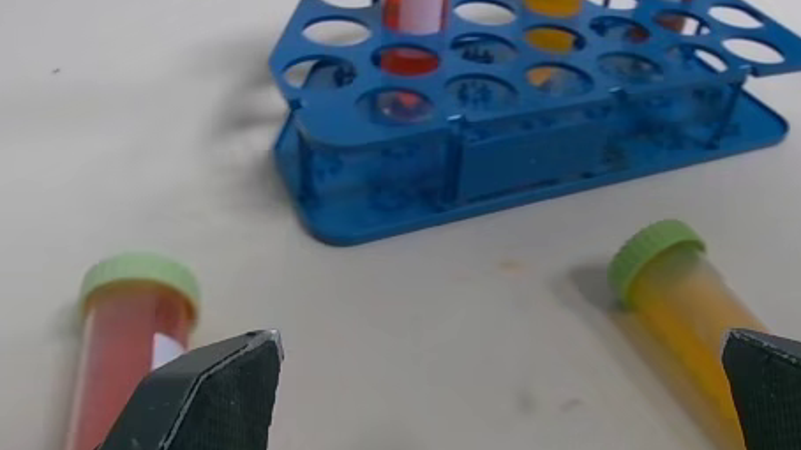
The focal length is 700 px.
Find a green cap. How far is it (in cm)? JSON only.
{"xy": [658, 237], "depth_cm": 23.1}
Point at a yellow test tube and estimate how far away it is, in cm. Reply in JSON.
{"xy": [662, 274], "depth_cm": 22.7}
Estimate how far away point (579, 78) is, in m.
0.277
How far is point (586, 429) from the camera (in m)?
0.204
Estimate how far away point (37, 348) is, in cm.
20.6
